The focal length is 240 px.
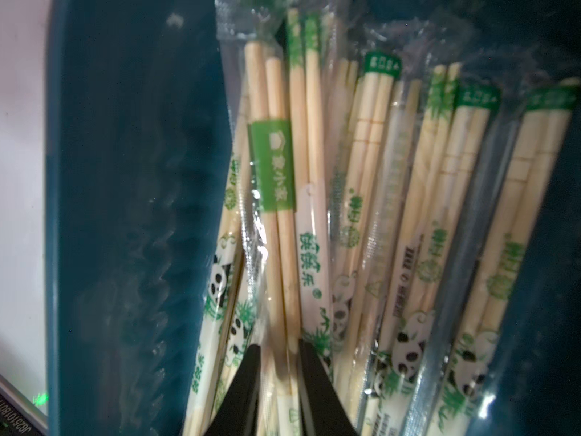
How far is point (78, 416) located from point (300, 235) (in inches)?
4.12

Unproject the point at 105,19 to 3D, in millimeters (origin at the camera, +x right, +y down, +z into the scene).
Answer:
(-48, -48, 62)

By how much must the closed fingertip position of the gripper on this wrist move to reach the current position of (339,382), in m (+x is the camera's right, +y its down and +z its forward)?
(0.023, 0.014, 0.009)

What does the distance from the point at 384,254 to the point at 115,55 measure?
10.4 centimetres

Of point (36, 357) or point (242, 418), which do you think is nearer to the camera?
point (242, 418)

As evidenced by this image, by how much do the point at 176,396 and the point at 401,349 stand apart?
0.404ft

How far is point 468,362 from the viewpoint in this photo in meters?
0.088

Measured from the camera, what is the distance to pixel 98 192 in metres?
0.077

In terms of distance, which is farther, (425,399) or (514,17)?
(425,399)

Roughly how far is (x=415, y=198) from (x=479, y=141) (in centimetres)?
2.5

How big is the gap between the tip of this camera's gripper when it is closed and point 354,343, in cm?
2.9

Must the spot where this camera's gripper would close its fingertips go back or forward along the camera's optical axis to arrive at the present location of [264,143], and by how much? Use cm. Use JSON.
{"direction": "back", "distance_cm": 1.9}

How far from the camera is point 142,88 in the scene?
0.076 metres

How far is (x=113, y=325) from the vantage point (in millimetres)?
94

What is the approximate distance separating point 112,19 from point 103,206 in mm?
51

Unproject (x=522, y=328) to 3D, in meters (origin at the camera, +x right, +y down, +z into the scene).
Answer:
(0.086, 0.038, 0.092)

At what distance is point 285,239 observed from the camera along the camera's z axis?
0.081 m

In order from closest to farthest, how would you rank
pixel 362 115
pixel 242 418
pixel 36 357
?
pixel 242 418, pixel 362 115, pixel 36 357

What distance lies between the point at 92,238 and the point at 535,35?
0.142 meters

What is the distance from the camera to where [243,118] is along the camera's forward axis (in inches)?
3.17

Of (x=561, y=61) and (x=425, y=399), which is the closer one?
(x=561, y=61)

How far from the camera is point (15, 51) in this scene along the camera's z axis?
0.502 ft

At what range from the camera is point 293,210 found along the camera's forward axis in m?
0.081

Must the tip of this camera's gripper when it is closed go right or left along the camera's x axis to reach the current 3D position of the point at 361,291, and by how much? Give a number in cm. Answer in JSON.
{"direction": "right", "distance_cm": 2.9}

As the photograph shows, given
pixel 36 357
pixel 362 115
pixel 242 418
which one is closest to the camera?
pixel 242 418

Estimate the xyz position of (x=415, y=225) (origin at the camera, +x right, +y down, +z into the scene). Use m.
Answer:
(0.044, 0.002, 0.088)

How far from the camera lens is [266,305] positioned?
0.085 meters
